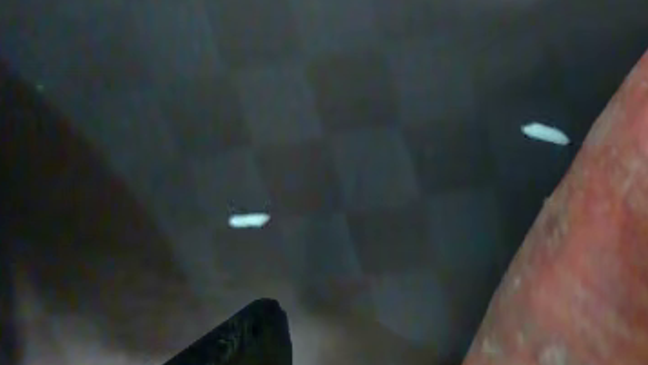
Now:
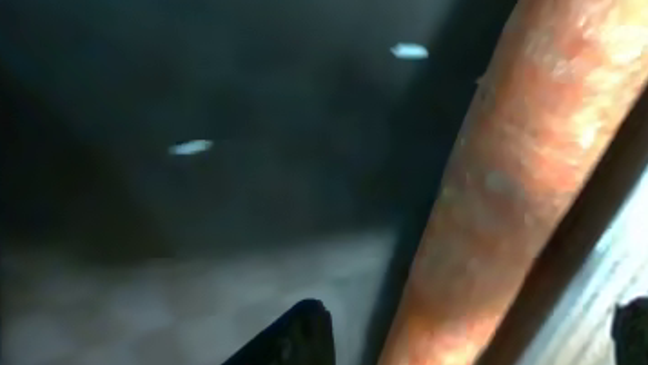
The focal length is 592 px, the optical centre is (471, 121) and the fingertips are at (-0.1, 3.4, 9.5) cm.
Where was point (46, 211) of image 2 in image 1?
[73, 264]
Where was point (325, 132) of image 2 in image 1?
[420, 222]
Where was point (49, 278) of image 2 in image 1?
[73, 338]
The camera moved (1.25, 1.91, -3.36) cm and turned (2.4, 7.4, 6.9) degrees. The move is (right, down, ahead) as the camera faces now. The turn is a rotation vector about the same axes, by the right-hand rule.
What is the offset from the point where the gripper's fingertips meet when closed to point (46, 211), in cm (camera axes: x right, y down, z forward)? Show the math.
Match in image 1: (73, 264)
Lens distortion: small
Without the rotation = (73, 264) rotated by (-2.4, -7.4, -6.9) degrees = (-31, 364)
Disparity in y = 364 - 211 = 153 px
Pixels from centre = 364 - 121 = 243 px
Depth = (focal length * move down - pixels from centre * move ahead) / disparity = (592 * 1.91 - 243 * (-3.36)) / 153 = (1130.72 - (-816.48)) / 153 = 1947.2 / 153 = 12.7 cm
Right of the camera ~ -9.3 cm
Down from the camera ~ 2.0 cm
From the fingertips = (right, down, depth) - fingertips = (-9.3, 2.0, 12.7) - (-0.1, 3.4, 9.5) = (-9.2, -1.4, 3.2) cm
Between the fingers? no
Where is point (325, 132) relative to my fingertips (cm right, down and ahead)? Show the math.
Match in image 1: (420, 222)
Lens distortion: small
Without the rotation = (420, 222) rotated by (-2.4, -7.4, -6.9) degrees = (356, 260)
Disparity in y = 260 - 132 = 128 px
Pixels from centre = 260 - 121 = 139 px
Depth = (focal length * move down - pixels from centre * move ahead) / disparity = (592 * 1.91 - 139 * (-3.36)) / 128 = (1130.72 - (-467.04)) / 128 = 1597.76 / 128 = 12.5 cm
Right of the camera = (x - centre x) * depth / focal length = (325 - 471) * 12.5 / 592 = -3.1 cm
Down from the camera = (y - centre y) * depth / focal length = (132 - 121) * 12.5 / 592 = 0.2 cm
From the fingertips = (right, down, depth) - fingertips = (-3.1, 0.2, 12.5) - (-0.1, 3.4, 9.5) = (-3.0, -3.2, 3.0) cm
Between the fingers? no
